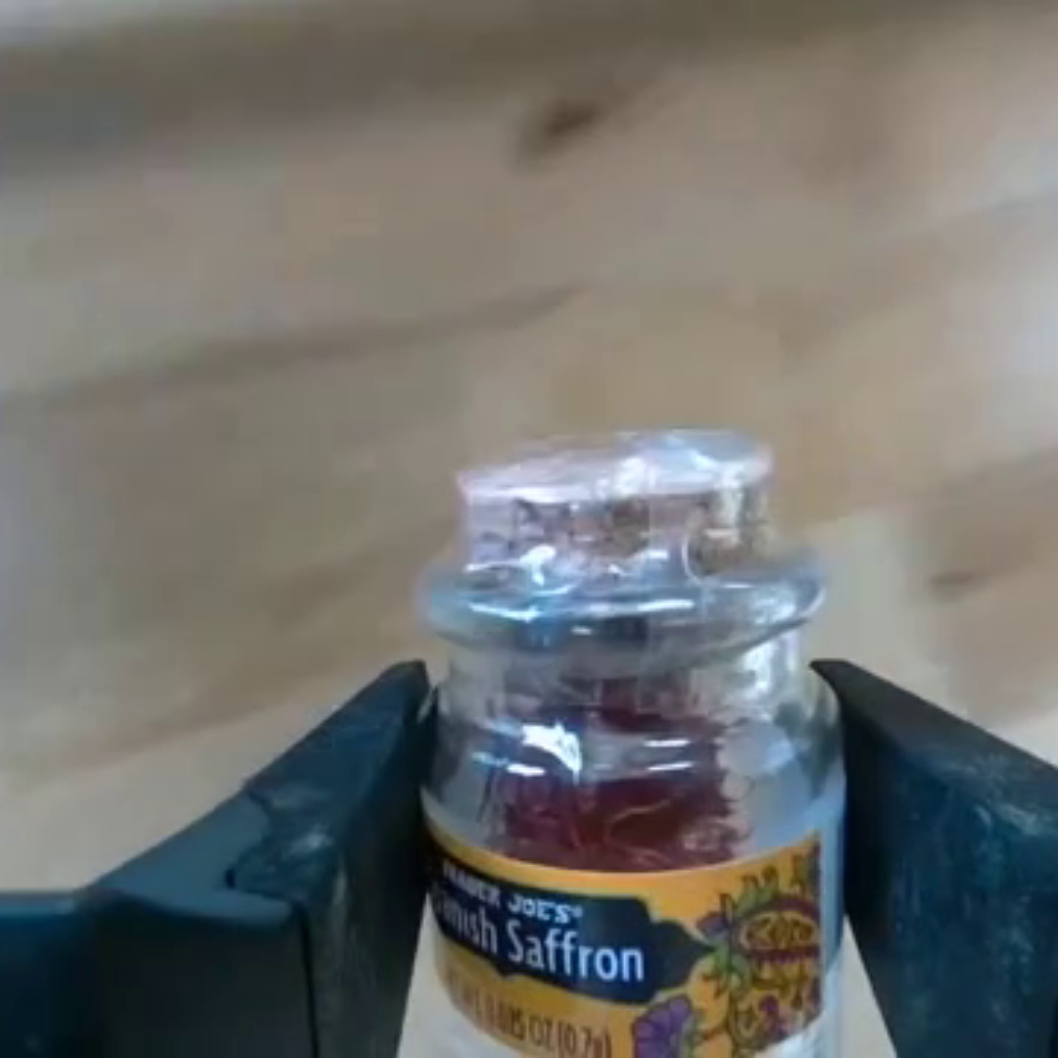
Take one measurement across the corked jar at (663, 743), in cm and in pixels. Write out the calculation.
Physical size ≈ 3.5 cm
Edge pixels: (438, 747), (835, 741)
Size in the image = √((835 - 438)² + (747 - 741)²) = 397 px
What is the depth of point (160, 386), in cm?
12.0
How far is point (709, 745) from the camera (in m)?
0.077
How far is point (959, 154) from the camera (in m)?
0.154
